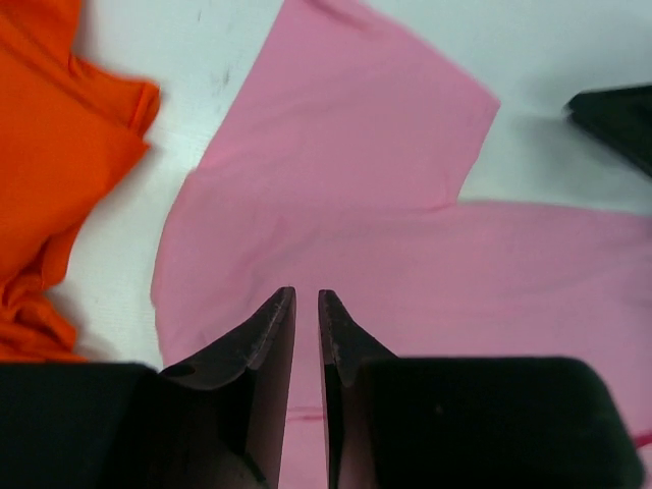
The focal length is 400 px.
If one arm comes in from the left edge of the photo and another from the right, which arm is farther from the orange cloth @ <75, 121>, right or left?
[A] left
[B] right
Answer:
[B]
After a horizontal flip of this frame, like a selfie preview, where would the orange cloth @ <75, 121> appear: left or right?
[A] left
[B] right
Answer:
[B]
